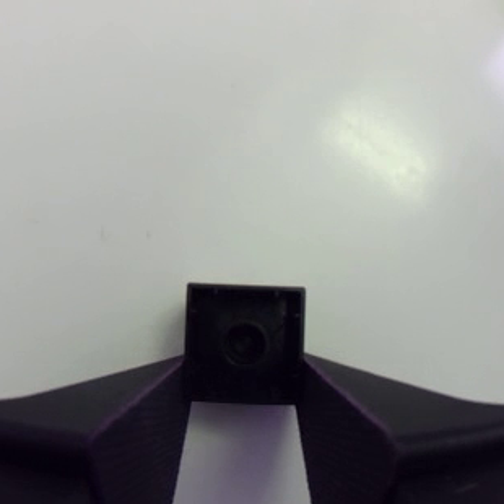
open gripper how much for the small black square plastic brick at pixel (244, 322)? Answer: 3.4 centimeters
